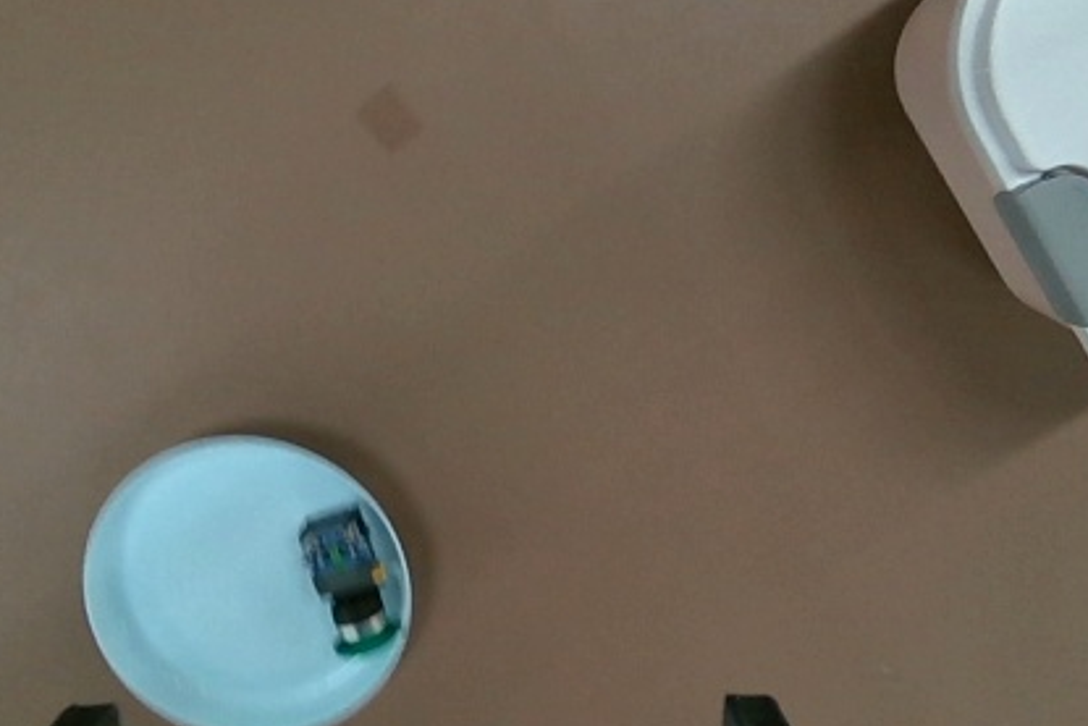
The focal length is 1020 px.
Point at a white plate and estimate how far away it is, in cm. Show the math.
Pixel: (208, 617)
Edges: (85, 589), (410, 589)
Apparent size = 410 - 85 = 325 px
Physical size ≈ 18.6 cm
Distance = focal length * physical size / apparent size = 1020 * 18.6 / 325 = 58.4 cm
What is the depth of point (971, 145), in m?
0.406
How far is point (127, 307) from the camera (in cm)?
55.9
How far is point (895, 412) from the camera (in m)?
0.571
